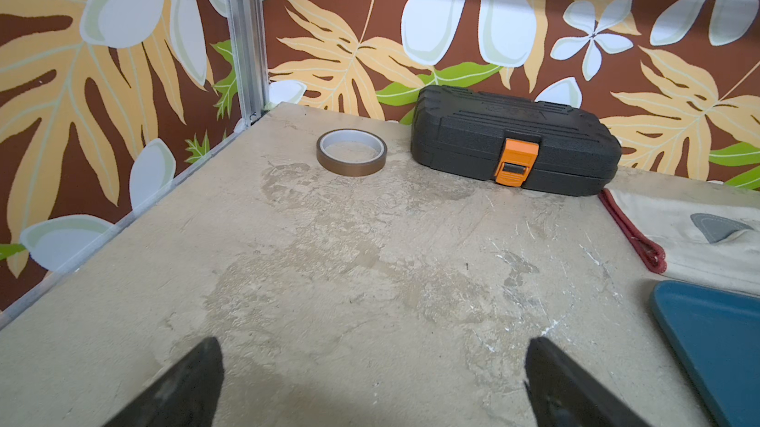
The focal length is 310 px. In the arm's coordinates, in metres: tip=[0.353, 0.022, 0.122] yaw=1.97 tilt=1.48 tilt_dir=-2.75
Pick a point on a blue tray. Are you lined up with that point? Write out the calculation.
Blue tray: pixel (740, 341)
Spot straight below the gripper: below the image
Error right in the image ≈ 0.295 m
Error up in the image ≈ 0.087 m
Image right, in the arm's axes = (cos(yaw), sin(yaw)) = (cos(1.97), sin(1.97)) = (-0.389, 0.921)
Image up, in the arm's axes = (-sin(yaw), cos(yaw)) = (-0.921, -0.389)
Move = error right × image right + error up × image up = 0.295 × (-0.389, 0.921) + 0.087 × (-0.921, -0.389) = (-0.195, 0.238) m
Goal = tip + move = (0.353, 0.022) + (-0.195, 0.238) = (0.158, 0.260) m
Distance to move = √((-0.195)² + 0.238²) = 0.308 m
Lined up (within 0.02 m)? 0.308 ≥ 0.02, so no
